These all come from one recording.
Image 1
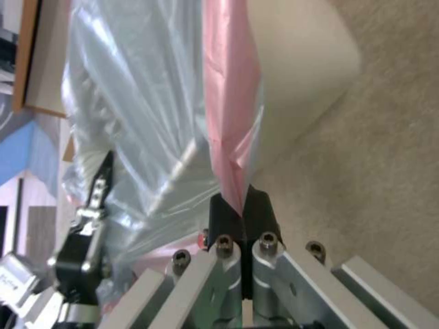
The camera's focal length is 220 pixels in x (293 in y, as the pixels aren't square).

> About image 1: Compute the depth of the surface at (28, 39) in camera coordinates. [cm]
30.6
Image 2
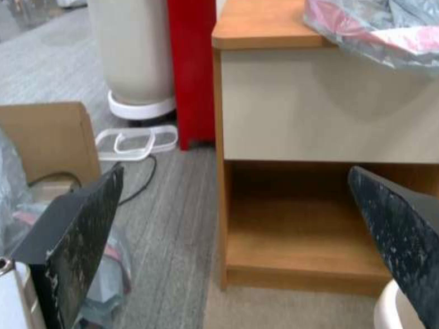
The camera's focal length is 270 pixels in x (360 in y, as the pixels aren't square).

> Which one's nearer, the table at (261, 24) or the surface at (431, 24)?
surface at (431, 24)
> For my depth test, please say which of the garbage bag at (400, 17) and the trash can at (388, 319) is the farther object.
garbage bag
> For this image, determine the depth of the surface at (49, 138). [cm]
86.1
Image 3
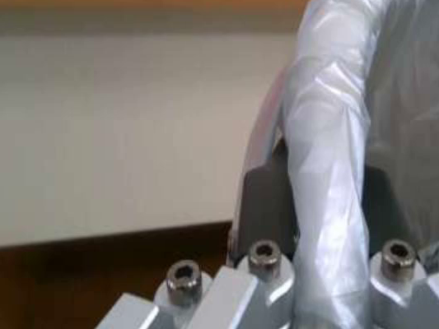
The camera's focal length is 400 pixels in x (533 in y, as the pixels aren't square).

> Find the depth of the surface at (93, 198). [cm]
33.5
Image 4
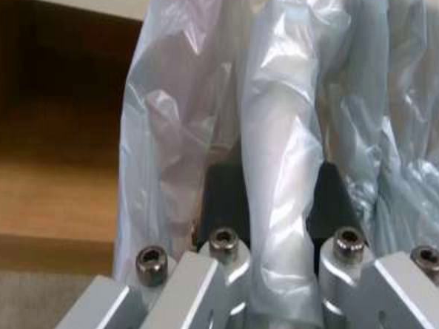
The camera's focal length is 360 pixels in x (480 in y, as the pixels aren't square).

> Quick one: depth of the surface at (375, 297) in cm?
8.2
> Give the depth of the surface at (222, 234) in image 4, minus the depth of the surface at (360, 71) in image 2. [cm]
-29.6
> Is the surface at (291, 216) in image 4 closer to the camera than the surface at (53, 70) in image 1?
Yep.
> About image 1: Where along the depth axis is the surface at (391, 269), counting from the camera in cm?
34.8
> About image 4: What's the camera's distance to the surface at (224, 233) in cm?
10.1
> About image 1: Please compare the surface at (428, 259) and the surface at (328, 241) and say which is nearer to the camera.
surface at (428, 259)
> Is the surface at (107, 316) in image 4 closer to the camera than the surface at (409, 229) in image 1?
Yep.
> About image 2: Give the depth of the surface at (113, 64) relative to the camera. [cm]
103.2
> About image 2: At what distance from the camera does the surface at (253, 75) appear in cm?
41.2
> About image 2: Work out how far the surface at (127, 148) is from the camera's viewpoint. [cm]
106.7
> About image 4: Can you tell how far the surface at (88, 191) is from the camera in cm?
44.3
